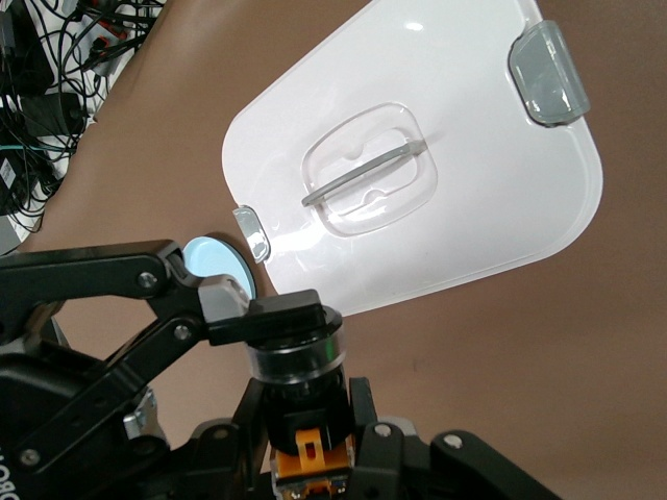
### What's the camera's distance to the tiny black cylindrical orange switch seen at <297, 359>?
Depth: 13.6 cm.

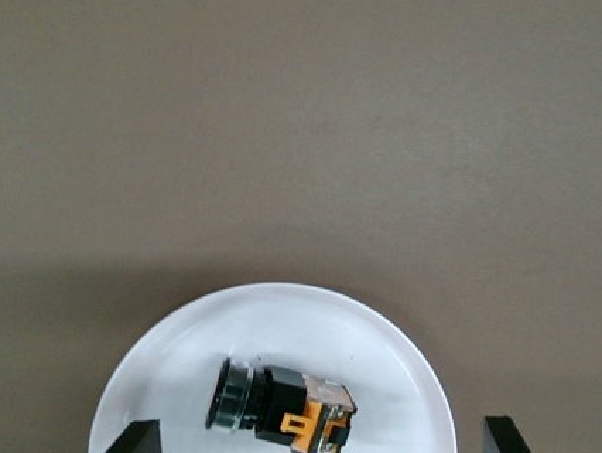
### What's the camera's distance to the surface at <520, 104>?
Depth: 28.7 cm.

